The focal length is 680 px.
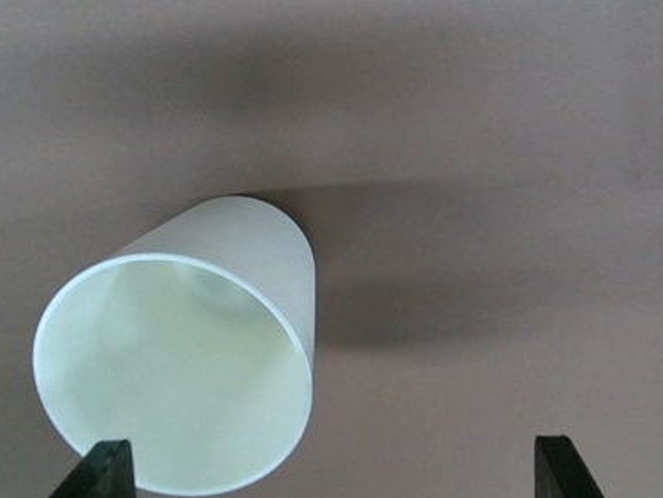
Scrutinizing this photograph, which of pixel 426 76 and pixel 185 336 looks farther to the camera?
pixel 185 336

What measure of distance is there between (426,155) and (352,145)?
0.03 metres

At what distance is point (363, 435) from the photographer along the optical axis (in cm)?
28.6

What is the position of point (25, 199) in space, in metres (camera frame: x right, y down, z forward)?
(-0.115, -0.019, 0.263)

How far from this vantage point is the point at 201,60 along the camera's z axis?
0.773 feet

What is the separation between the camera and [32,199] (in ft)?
0.86

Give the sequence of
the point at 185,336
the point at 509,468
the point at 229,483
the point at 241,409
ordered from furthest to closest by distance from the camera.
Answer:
the point at 509,468
the point at 185,336
the point at 241,409
the point at 229,483

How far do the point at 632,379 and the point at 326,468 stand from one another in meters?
0.13

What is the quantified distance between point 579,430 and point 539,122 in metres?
0.13

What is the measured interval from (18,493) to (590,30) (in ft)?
1.00

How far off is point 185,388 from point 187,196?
0.07 meters

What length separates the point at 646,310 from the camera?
0.25m

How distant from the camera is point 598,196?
0.779 ft

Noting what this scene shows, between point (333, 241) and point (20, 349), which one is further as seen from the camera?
point (20, 349)

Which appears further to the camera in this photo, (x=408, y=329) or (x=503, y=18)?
(x=408, y=329)

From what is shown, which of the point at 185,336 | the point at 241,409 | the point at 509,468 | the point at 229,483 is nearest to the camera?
the point at 229,483

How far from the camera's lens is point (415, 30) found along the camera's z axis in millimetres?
223

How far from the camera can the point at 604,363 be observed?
26.2cm

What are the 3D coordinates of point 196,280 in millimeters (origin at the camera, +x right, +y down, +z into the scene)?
(-51, 12, 266)

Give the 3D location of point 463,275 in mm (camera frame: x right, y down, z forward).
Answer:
(50, 10, 255)

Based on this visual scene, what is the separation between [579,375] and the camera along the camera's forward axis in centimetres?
26.5

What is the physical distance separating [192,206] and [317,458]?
119mm

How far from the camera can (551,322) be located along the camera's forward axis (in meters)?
0.26
